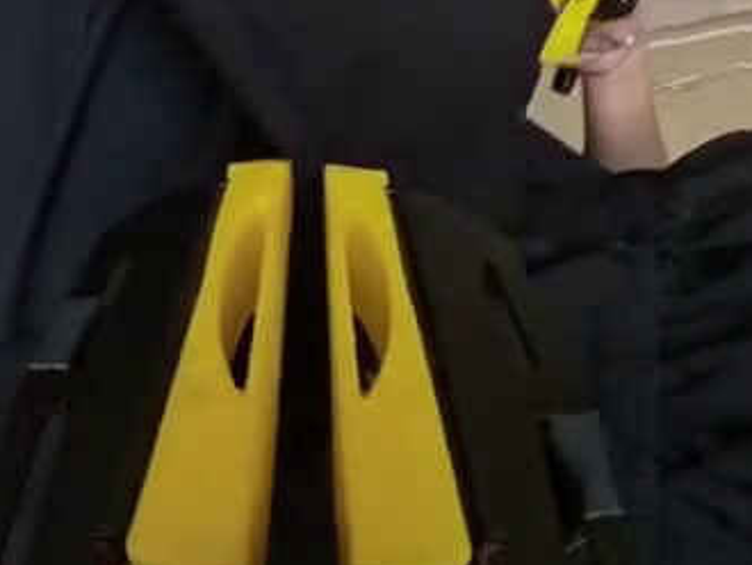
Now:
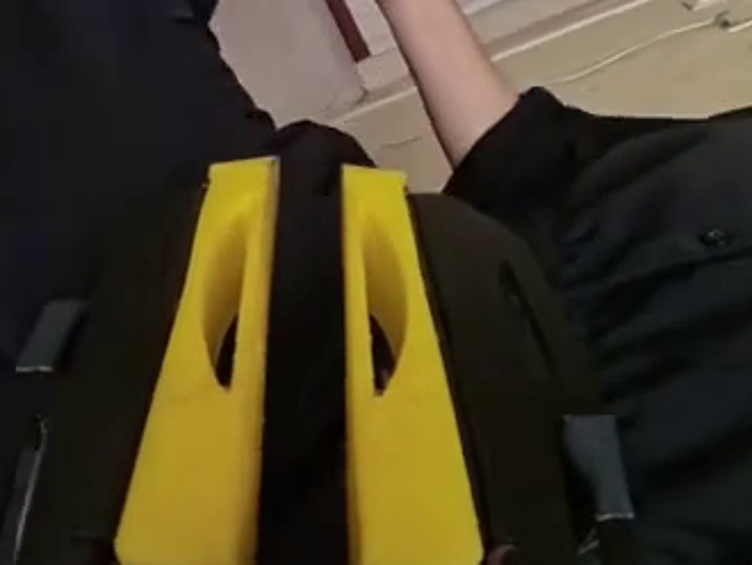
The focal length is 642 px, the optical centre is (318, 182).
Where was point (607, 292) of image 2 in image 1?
[696, 256]
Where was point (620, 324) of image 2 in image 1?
[708, 285]
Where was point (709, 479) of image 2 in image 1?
out of view
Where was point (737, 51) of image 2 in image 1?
out of view
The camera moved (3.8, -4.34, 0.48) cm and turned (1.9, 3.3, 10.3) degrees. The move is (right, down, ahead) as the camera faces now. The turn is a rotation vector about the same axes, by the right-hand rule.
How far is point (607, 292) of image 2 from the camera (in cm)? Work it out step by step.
Same point in image 1: (696, 256)
Lens distortion: too large to triangulate
Estimated depth ≈ 31.5 cm
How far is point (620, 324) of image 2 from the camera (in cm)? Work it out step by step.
Same point in image 1: (708, 285)
Lens distortion: too large to triangulate
Estimated depth ≈ 29.5 cm
